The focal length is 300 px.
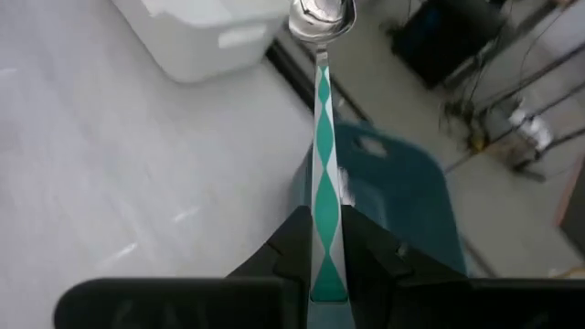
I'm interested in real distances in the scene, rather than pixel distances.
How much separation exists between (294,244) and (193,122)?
0.773 feet

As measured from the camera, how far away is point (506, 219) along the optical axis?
1.840 m

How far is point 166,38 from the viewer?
256 millimetres

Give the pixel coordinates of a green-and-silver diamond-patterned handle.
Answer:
[322,137]

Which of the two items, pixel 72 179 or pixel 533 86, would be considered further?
pixel 533 86

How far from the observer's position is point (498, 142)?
7.221ft

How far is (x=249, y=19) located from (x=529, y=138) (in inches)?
105.31

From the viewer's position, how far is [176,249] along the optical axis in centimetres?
22.3

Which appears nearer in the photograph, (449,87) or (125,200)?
(125,200)

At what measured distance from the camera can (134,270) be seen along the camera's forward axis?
0.675 ft

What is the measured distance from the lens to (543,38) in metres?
2.155

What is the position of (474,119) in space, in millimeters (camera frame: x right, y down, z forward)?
(1342, -344, 2182)

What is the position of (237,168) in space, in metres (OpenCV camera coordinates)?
(-0.053, 0.003, 0.277)

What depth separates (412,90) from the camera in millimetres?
2078

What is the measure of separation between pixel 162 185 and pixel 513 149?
2.715 metres

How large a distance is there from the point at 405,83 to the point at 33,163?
219.0 cm

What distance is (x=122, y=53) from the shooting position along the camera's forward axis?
11.03 inches

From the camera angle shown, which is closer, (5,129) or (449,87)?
(5,129)
